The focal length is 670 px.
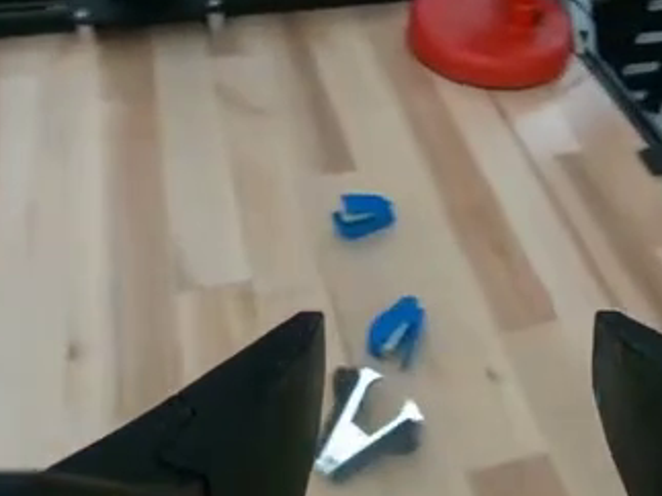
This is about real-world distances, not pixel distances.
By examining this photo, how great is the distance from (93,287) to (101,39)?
26.2 cm

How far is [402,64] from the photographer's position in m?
0.560

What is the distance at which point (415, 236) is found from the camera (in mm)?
438

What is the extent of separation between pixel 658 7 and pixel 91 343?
653mm

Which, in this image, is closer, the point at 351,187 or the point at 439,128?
the point at 351,187

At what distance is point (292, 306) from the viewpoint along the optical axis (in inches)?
15.90

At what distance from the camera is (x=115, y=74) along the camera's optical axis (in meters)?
0.544

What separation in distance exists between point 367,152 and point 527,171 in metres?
0.119

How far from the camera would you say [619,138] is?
0.502 meters

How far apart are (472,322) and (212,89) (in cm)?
28.4

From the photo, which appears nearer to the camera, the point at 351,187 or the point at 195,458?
the point at 195,458

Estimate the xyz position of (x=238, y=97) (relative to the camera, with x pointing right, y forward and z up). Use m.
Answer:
(-0.071, 0.530, 0.119)

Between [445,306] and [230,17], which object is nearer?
[445,306]

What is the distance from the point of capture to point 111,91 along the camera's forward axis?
531 mm

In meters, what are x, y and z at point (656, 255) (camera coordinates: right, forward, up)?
(0.220, 0.427, -0.005)

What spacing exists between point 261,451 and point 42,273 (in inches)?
15.06

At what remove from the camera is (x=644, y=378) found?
0.275 feet

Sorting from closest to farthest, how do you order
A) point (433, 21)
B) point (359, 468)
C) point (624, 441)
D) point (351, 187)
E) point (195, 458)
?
1. point (195, 458)
2. point (624, 441)
3. point (359, 468)
4. point (351, 187)
5. point (433, 21)

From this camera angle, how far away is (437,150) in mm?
492

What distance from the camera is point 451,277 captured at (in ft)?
1.368

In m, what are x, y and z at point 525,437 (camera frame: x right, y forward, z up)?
(0.105, 0.349, -0.101)

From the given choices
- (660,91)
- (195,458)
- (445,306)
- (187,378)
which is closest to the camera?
(195,458)

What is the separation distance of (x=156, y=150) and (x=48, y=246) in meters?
0.102
